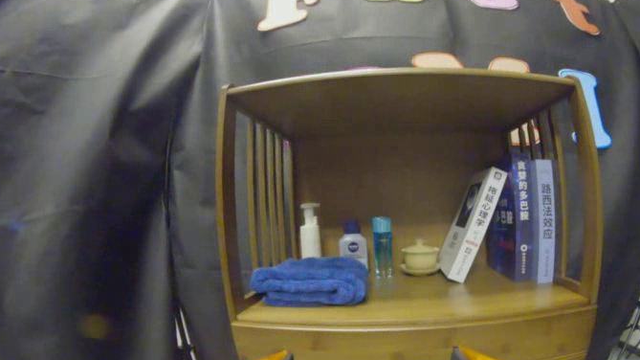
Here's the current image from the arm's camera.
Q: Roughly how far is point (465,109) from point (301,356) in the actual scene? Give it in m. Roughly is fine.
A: Somewhere around 0.56 m.
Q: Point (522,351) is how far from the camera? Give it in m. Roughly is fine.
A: Roughly 0.29 m.
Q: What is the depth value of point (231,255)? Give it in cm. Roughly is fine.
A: Somewhere near 44 cm.
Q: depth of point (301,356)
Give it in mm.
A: Its depth is about 364 mm.
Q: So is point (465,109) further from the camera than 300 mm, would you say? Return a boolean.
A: true
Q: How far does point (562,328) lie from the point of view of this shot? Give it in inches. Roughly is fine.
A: Point (562,328) sits about 11 in away.
